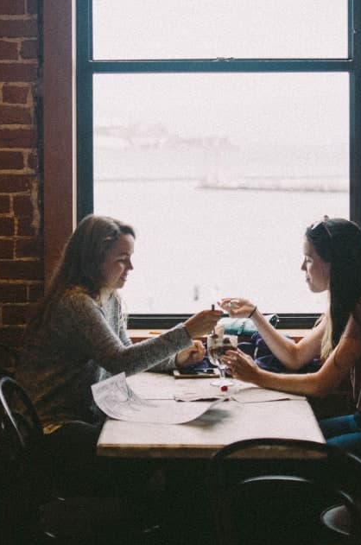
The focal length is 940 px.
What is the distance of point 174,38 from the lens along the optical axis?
12.5ft

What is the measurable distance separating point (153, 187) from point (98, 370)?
35.0 inches

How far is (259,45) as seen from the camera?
380 centimetres

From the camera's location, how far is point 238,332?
3.58 metres

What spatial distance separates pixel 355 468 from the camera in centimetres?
219

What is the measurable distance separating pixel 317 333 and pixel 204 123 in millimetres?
1033

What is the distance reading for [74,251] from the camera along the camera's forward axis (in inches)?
133

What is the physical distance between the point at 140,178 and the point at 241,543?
1494 millimetres

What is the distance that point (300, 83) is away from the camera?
3.82 metres

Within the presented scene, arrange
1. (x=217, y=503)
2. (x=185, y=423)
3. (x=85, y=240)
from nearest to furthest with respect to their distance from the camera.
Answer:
(x=217, y=503)
(x=185, y=423)
(x=85, y=240)

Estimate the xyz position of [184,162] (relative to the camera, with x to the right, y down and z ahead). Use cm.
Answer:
(2, -46, 389)

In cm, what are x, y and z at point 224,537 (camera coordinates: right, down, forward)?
(11, 63, 227)

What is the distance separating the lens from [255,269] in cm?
391

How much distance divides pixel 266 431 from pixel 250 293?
4.42 feet

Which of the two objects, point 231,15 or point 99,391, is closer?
point 99,391

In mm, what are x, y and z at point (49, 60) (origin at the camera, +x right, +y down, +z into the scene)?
(-511, -827, 3649)

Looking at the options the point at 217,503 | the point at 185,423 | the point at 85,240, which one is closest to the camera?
the point at 217,503

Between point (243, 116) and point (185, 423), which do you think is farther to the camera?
point (243, 116)

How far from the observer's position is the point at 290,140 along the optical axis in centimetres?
385

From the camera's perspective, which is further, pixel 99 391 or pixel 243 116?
pixel 243 116

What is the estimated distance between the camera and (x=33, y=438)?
286 cm

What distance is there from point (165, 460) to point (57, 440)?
21.1 inches

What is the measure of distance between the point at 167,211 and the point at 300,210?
553mm
